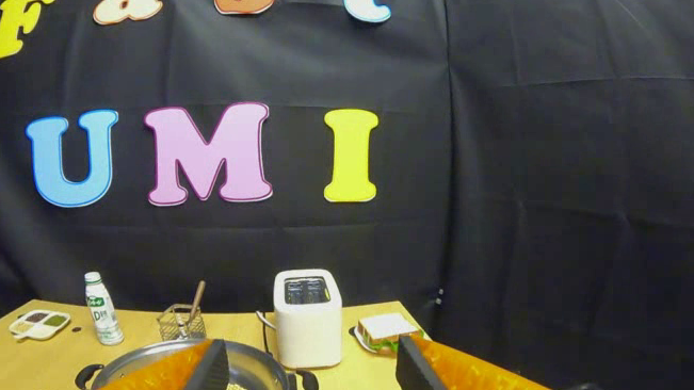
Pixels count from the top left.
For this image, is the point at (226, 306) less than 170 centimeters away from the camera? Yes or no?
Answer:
yes
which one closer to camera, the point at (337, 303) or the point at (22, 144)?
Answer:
The point at (337, 303) sits closer.
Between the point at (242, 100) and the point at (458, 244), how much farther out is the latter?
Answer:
It's 18.9 centimeters deeper.
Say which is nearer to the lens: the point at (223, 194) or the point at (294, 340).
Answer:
The point at (294, 340), it seems.
